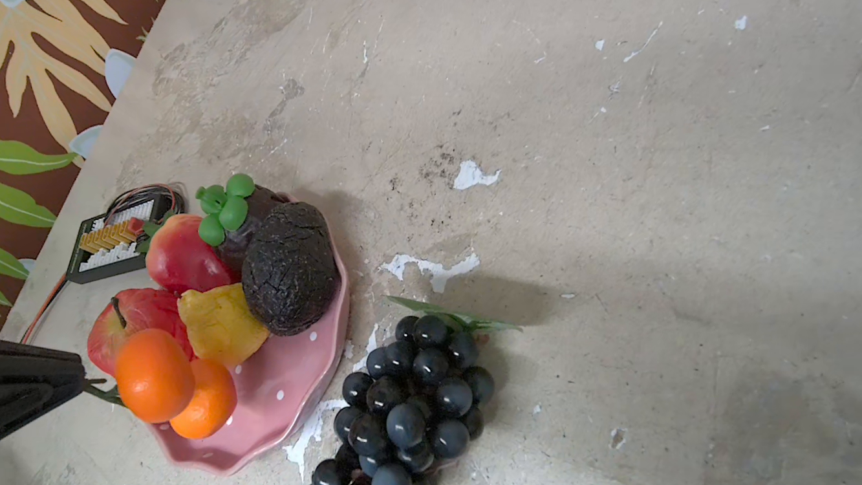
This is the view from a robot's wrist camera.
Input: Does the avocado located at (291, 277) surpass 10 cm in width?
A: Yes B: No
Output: B
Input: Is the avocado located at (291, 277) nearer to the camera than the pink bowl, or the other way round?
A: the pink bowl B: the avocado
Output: B
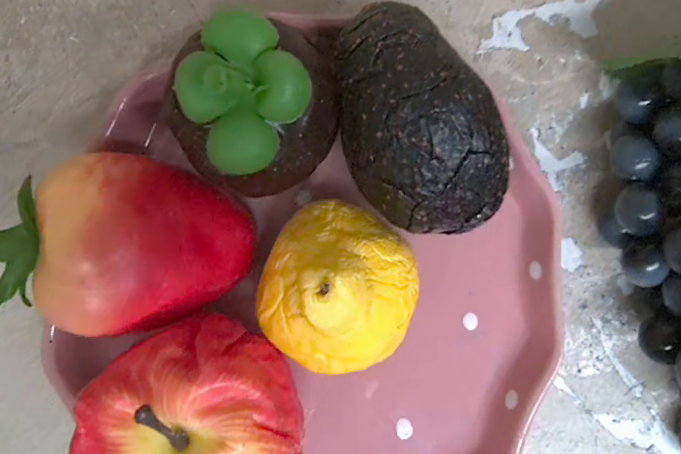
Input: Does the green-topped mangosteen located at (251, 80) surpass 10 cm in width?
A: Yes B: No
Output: B
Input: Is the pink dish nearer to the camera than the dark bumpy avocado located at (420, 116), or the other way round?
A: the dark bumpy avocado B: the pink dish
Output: A
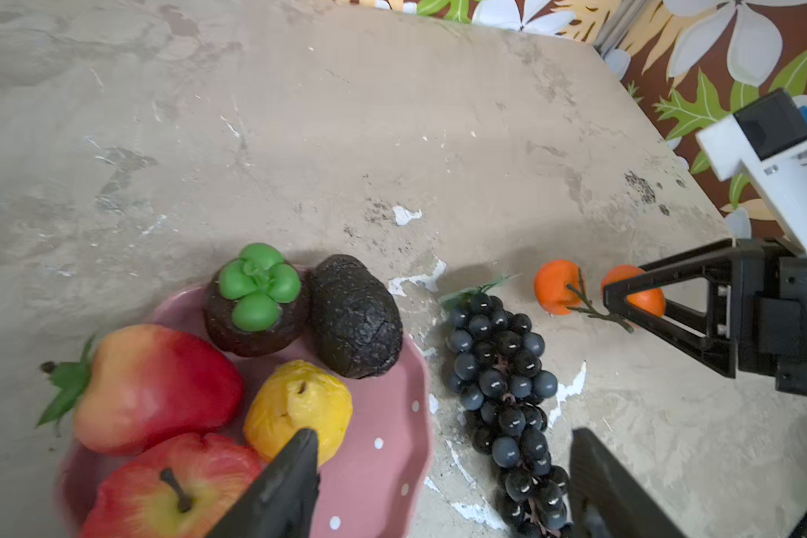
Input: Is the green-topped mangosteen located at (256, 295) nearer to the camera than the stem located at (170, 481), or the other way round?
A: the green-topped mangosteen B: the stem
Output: B
